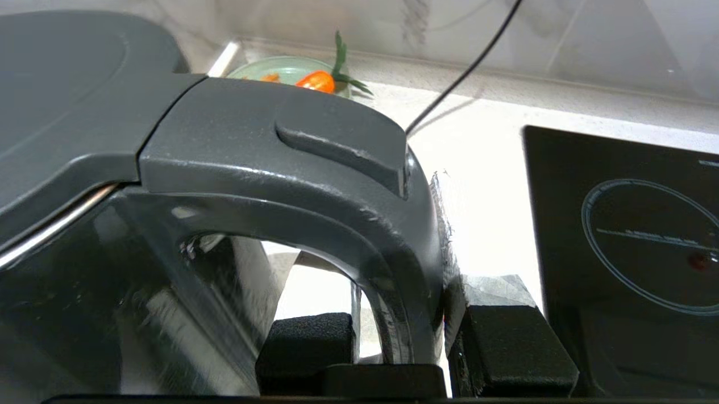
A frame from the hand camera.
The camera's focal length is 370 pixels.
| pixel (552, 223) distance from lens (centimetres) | 45.3 |
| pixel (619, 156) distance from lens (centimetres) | 52.9 |
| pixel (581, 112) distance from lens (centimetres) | 57.5 |
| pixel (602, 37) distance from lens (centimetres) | 49.8 |
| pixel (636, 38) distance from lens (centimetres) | 49.1 |
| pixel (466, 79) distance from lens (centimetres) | 57.4 |
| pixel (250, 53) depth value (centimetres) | 59.4 |
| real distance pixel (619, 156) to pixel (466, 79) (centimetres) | 25.0 |
